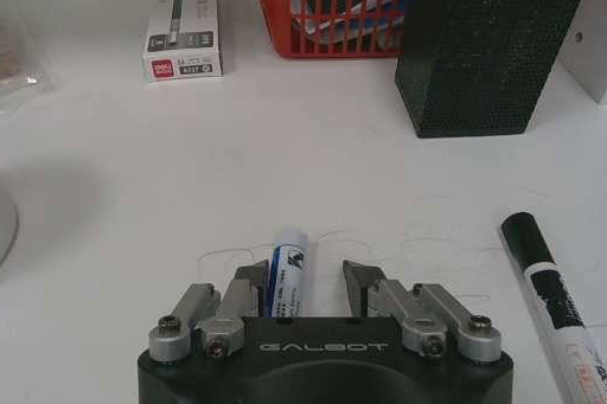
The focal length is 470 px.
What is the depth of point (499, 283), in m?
0.222
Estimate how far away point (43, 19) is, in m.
0.438
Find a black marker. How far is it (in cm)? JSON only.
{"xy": [563, 327], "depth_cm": 19.3}
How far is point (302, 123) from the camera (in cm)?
31.5
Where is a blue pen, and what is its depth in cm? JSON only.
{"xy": [287, 270], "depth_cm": 20.9}
